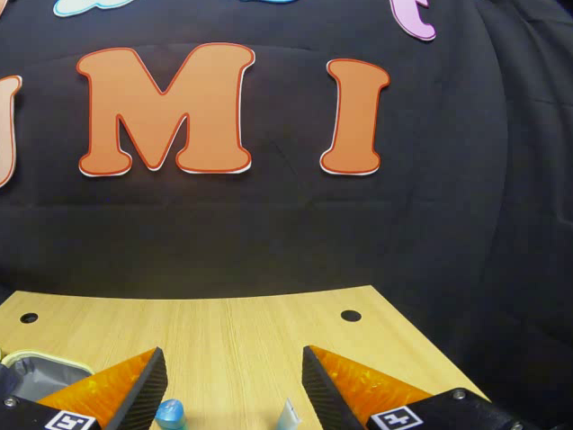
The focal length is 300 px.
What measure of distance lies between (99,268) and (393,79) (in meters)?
0.899

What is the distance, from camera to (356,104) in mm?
604

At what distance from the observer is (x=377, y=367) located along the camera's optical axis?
50.0cm

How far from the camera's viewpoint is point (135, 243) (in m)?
0.591

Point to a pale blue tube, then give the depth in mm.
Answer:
[285, 423], 297 mm

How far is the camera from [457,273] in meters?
0.884

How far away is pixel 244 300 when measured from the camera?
73.0 cm

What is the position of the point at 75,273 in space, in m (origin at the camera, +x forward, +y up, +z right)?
(0.574, -0.167, -0.526)

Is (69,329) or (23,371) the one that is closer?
(23,371)

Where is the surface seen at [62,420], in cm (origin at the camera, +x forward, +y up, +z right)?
(4.7, -7.6, -6.6)

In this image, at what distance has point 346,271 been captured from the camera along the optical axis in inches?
30.86

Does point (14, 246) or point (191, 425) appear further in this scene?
point (14, 246)

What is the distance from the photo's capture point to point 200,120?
0.523 meters

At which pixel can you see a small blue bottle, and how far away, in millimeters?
(173, 421), 234 millimeters

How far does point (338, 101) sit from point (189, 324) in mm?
667

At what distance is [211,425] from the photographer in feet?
1.099

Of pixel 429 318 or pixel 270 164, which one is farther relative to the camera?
pixel 429 318

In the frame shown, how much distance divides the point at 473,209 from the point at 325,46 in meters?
0.705

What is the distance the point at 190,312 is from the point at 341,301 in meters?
0.402
